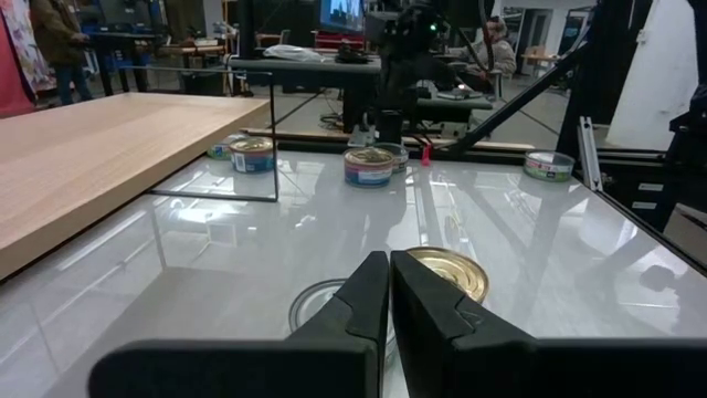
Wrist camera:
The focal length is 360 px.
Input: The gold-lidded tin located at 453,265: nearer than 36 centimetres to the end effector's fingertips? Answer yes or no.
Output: Yes.
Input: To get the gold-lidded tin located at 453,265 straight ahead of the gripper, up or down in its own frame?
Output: Down.
